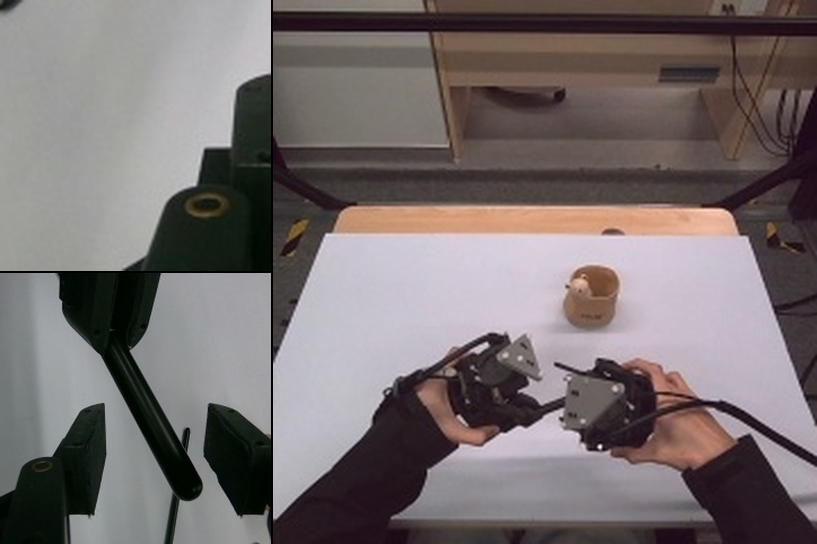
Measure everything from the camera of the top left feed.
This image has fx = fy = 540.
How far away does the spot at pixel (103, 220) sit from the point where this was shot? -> 0.216 metres
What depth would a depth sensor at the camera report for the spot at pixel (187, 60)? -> 0.220 metres
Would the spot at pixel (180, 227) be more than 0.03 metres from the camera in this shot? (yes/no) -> yes
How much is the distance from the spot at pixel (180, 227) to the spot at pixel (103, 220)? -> 0.151 metres
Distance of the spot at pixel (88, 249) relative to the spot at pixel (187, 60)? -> 0.082 metres
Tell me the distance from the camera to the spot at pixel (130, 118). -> 0.220 metres
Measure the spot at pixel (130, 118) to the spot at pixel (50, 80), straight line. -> 0.036 metres
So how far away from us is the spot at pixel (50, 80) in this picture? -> 0.229 metres
